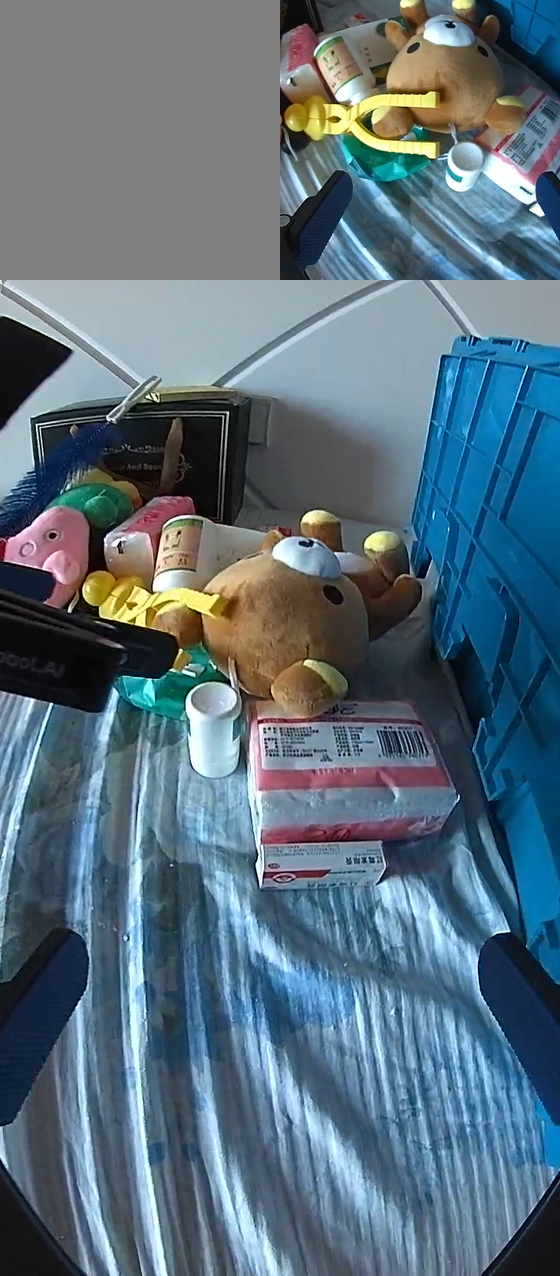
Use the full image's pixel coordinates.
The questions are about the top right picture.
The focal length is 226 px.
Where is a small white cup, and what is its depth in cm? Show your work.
Location: (464, 165)
Edge pixels: (447, 164), (482, 169)
Span in pixels = √((482 - 447)² + (169 - 164)²) = 35 px
Real span ≈ 3.1 cm
Depth = focal length · real span / span in pixels = 226 · 3.1 / 35 = 20.0 cm
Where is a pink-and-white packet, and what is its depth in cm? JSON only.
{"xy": [532, 141], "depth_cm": 21.2}
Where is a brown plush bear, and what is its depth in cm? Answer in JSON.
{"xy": [448, 73], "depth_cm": 19.0}
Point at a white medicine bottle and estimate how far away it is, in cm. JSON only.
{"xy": [340, 70], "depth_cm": 22.4}
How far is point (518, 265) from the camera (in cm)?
18.0
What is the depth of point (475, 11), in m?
0.262
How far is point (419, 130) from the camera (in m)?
0.245
